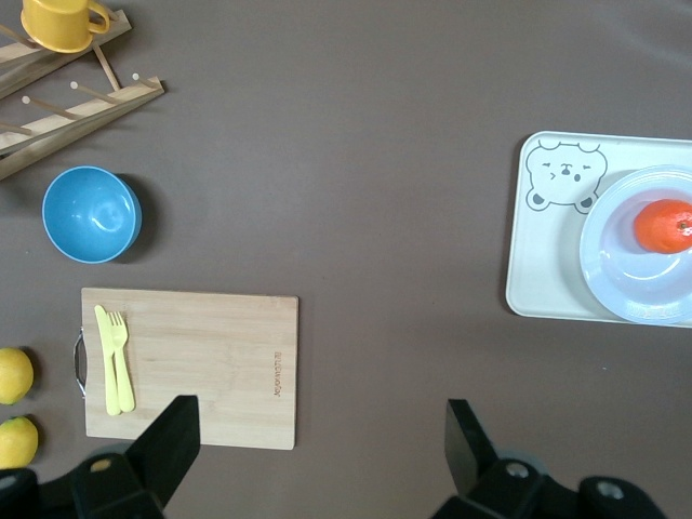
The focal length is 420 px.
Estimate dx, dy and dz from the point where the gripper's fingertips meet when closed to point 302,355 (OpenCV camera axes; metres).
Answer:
(-0.062, 0.077, 0.475)

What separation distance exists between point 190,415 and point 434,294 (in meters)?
0.51

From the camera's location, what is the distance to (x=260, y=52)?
598 millimetres

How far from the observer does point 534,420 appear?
63.5 centimetres

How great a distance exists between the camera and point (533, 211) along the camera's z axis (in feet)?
1.98

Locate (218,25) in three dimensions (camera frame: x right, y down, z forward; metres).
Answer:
(-0.187, -0.342, 0.596)

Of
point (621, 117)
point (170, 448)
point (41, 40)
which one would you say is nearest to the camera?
point (170, 448)

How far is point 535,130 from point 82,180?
25.57 inches

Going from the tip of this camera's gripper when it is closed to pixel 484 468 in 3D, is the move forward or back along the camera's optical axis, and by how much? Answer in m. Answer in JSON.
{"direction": "back", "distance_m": 0.051}

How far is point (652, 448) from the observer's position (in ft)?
2.07

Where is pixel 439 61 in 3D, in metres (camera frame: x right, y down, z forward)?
(0.128, -0.288, 0.591)

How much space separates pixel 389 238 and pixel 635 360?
41.0cm

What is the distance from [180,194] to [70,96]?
0.701ft

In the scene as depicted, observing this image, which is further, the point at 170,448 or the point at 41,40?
the point at 41,40

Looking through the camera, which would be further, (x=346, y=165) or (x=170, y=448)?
(x=346, y=165)

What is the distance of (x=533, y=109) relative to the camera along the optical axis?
0.59 m

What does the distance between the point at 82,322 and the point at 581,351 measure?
75.8cm

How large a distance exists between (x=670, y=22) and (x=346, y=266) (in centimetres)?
56.2

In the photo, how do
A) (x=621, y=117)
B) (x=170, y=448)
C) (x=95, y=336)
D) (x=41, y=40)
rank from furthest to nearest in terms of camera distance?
1. (x=95, y=336)
2. (x=621, y=117)
3. (x=41, y=40)
4. (x=170, y=448)

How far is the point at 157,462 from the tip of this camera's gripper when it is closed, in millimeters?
65

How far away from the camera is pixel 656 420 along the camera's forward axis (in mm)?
627

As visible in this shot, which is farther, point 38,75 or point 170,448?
point 38,75

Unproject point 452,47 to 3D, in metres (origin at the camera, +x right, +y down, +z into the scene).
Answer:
(0.146, -0.307, 0.589)

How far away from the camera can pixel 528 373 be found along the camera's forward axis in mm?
629

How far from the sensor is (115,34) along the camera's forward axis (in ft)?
1.93

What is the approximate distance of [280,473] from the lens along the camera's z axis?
25.94 inches

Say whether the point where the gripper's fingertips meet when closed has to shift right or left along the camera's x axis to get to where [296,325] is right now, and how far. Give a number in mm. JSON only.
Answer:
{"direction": "left", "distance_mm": 68}
